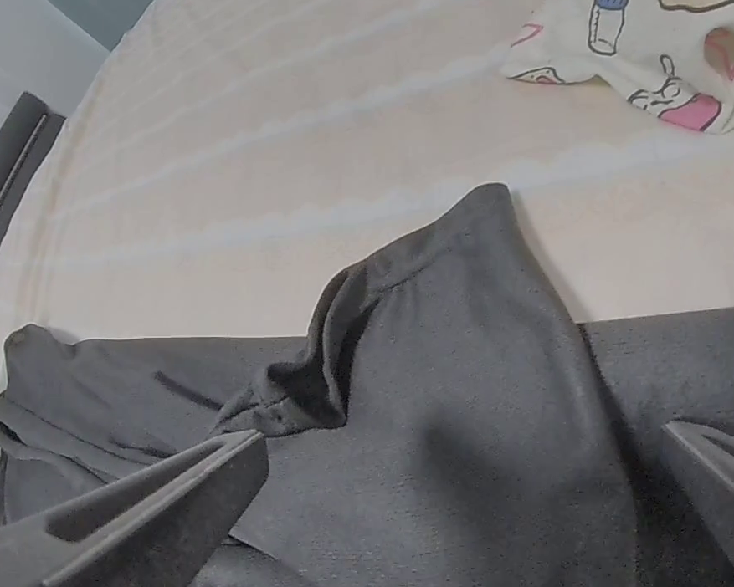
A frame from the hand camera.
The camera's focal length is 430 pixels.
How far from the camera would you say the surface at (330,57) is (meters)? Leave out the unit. 0.281
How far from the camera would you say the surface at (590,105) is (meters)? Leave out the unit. 0.148
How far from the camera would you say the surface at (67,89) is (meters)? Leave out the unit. 1.932
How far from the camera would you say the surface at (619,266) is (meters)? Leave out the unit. 0.125
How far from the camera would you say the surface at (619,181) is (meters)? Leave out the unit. 0.132
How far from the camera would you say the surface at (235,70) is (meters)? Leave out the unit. 0.375
